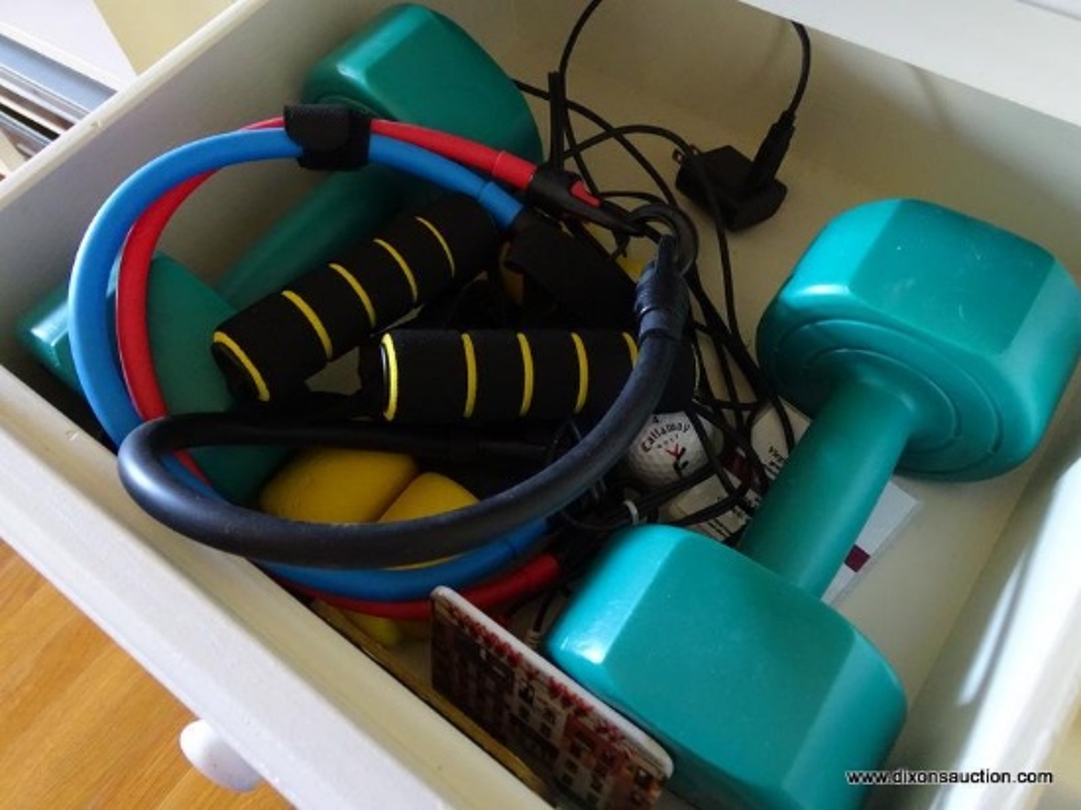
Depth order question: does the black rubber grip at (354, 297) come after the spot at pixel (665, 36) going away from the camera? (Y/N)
N
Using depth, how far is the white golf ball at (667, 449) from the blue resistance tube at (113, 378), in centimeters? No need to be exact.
24 centimeters
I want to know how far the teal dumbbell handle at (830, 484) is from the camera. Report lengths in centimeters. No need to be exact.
64 centimeters
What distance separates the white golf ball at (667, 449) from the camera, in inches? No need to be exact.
26 inches
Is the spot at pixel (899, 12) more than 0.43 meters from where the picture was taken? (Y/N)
Y
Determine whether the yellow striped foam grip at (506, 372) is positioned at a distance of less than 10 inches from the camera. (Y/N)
N
